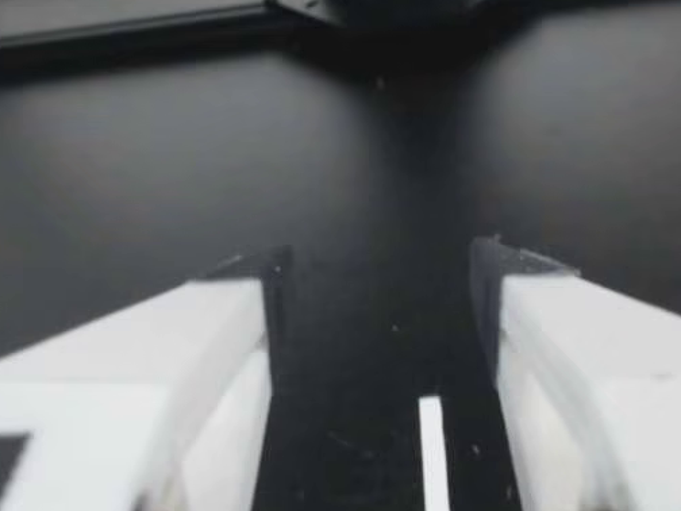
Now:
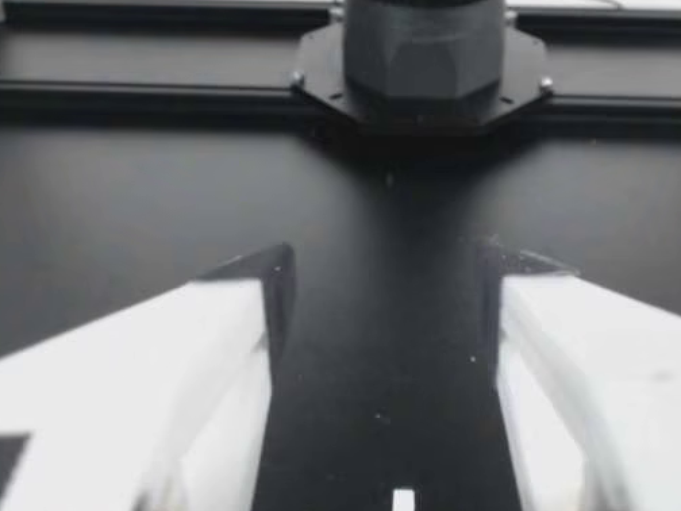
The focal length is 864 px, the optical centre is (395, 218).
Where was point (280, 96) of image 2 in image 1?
[254, 14]
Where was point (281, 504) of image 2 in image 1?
[306, 436]
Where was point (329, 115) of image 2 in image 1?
[307, 25]
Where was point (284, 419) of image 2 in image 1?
[299, 349]
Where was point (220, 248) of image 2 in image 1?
[214, 182]
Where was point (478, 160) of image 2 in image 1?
[470, 48]
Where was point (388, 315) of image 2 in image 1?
[394, 226]
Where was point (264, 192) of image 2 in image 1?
[251, 117]
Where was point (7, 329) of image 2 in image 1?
[10, 298]
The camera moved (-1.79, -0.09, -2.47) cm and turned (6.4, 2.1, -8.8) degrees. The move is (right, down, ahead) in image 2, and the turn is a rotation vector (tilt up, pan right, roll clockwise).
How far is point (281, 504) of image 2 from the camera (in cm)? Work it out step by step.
Same point in image 1: (306, 436)
Lens distortion: small
Without the rotation = (306, 436) rotated by (-6.4, -2.1, 8.8) degrees = (229, 524)
Parallax in x = 229 - 281 = -52 px
Pixels from centre = 229 - 395 = -166 px
Depth = (focal length * move right - pixels from centre * move ahead) / parallax = (864 * (-1.79) - (-166) * (-2.47)) / (-52) = (-1546.56 - 410.02) / (-52) = -1956.58 / (-52) = 37.6 cm
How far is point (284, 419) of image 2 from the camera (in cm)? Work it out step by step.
Same point in image 1: (299, 349)
Lens distortion: small
Without the rotation = (299, 349) rotated by (-6.4, -2.1, 8.8) degrees = (237, 431)
Parallax in x = 237 - 284 = -47 px
Pixels from centre = 237 - 395 = -158 px
Depth = (focal length * move right - pixels from centre * move ahead) / parallax = (864 * (-1.79) - (-158) * (-2.47)) / (-47) = (-1546.56 - 390.26) / (-47) = -1936.82 / (-47) = 41.2 cm
